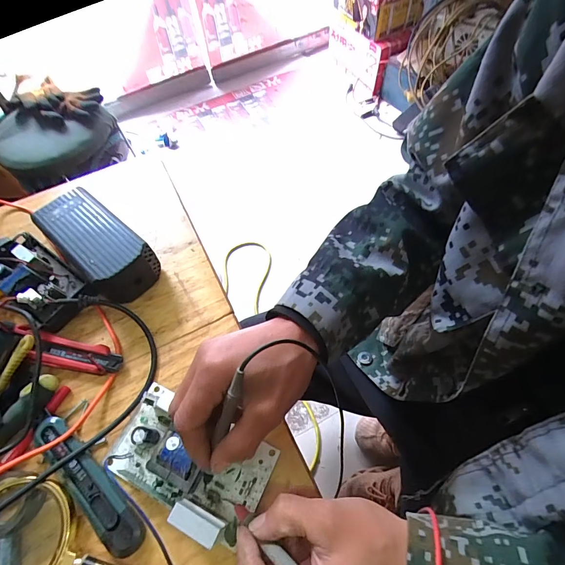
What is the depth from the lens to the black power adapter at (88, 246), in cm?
40.2
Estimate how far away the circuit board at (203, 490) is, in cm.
29.5
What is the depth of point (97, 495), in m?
0.288
